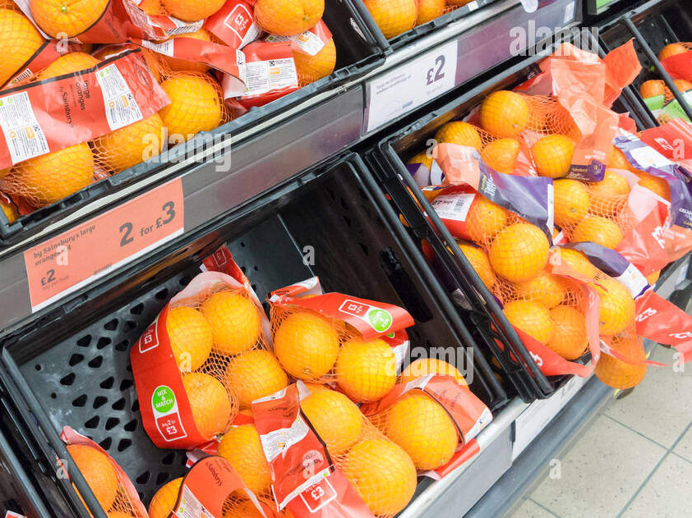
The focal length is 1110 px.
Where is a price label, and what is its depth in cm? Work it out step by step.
Position in the image: (103, 244)
Edges: (27, 285), (182, 199)
Size in pixels = sqrt((182 - 27)^2 + (285 - 199)^2) = 177 px
Real size ≈ 14.3 cm
Distance = focal length * real size / size in pixels = 1110 * 14.3 / 177 = 89.7 cm
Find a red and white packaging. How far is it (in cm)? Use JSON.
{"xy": [58, 112], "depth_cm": 86.8}
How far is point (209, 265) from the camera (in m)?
1.187
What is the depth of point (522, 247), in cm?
119.7
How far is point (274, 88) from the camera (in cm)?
100.5
